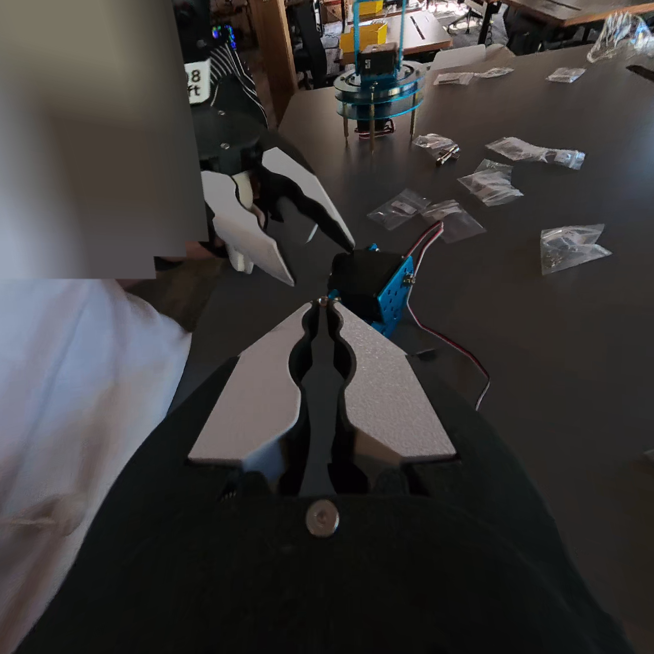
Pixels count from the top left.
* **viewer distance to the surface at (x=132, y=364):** 19.1cm
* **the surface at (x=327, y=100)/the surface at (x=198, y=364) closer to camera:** the surface at (x=198, y=364)
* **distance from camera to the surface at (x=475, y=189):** 30.8cm
